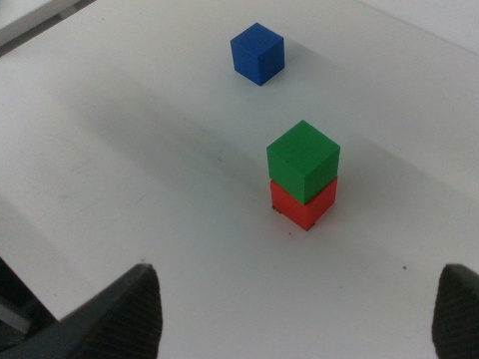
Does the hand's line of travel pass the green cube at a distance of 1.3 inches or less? nope
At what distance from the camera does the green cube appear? 15.8 inches.
